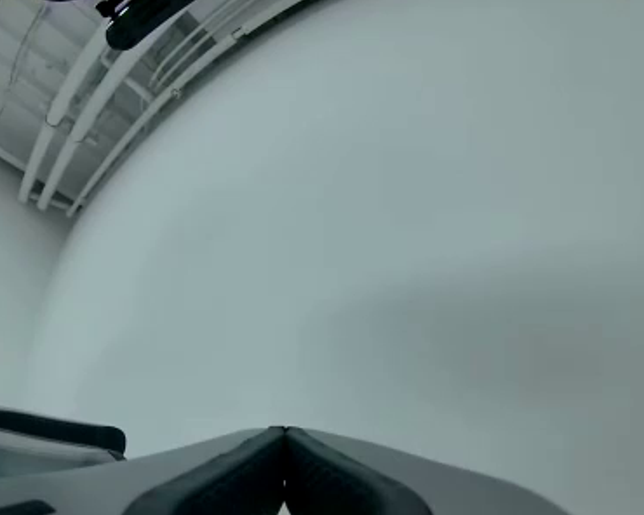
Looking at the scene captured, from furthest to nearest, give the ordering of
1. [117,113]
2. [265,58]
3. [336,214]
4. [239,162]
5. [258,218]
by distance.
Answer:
1. [117,113]
2. [265,58]
3. [239,162]
4. [258,218]
5. [336,214]

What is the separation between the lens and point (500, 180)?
0.203 metres

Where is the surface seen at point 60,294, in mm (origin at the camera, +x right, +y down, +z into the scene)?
(-1098, 121, 795)

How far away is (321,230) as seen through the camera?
10.50 inches

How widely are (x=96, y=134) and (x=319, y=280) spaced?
1.841 metres

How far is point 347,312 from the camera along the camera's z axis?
210 mm

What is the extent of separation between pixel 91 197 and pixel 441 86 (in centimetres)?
205.5

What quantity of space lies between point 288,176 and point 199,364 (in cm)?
25.7

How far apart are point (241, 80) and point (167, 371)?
833 millimetres

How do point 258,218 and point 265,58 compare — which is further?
point 265,58

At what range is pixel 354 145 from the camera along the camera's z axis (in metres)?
0.310

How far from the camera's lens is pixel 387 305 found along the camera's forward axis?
0.647ft

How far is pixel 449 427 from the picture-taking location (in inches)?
5.37

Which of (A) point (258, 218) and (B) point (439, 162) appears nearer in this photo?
(B) point (439, 162)

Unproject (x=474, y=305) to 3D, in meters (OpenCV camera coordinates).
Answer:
(0.105, 0.030, 0.168)

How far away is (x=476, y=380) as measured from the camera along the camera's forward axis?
0.473 feet

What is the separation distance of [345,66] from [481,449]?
1.848ft

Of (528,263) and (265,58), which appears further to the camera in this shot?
(265,58)

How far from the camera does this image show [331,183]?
0.967ft

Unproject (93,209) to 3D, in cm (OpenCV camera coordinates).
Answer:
(-121.3, -29.9, 112.4)

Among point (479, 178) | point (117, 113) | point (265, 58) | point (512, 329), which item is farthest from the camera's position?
point (117, 113)

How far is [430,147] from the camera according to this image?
25.5 centimetres

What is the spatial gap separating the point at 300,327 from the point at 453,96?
31.1cm
